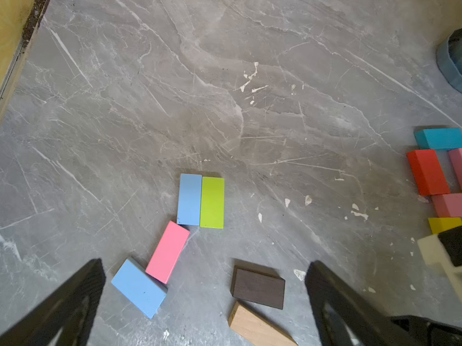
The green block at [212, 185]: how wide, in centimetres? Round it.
3 cm
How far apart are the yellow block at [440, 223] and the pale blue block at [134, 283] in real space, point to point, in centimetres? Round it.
40 cm
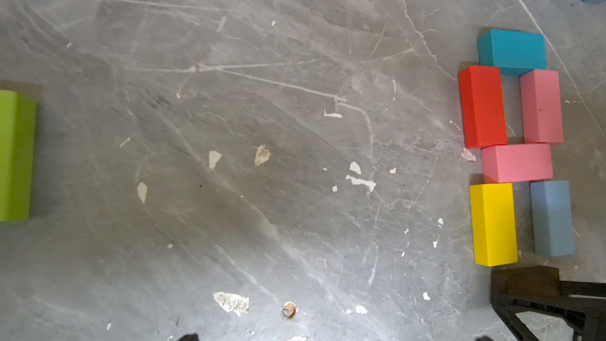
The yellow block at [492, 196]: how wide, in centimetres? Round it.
3 cm
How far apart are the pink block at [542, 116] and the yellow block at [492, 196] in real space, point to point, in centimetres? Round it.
9 cm
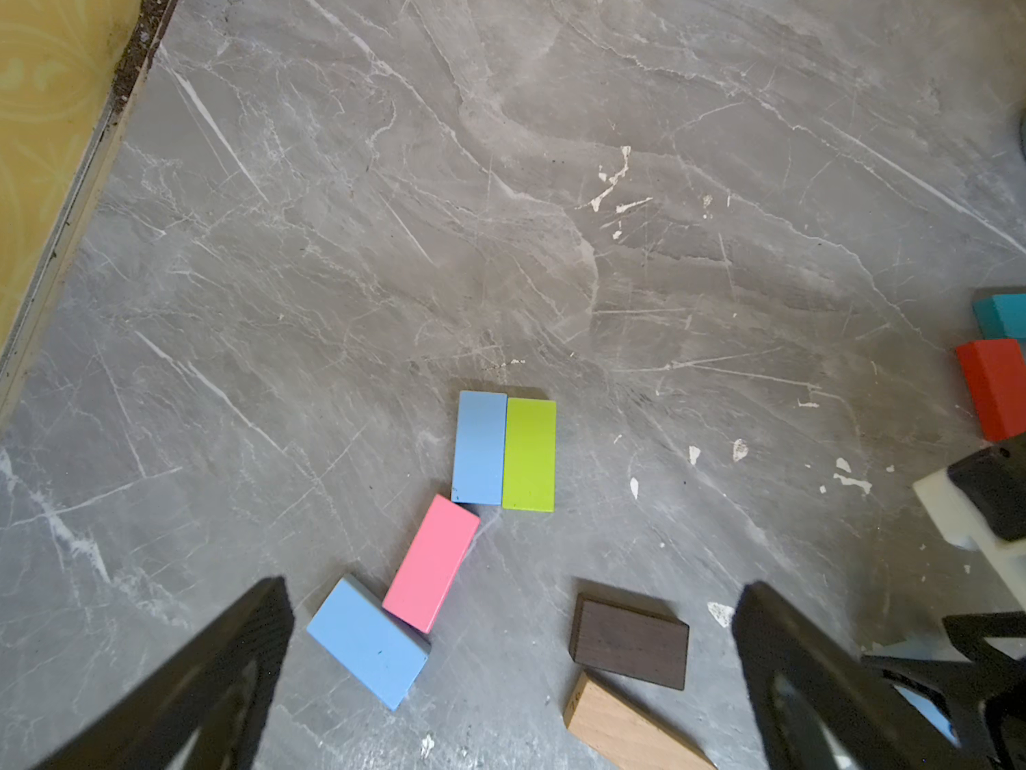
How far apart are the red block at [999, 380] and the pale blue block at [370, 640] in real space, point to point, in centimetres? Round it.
41 cm
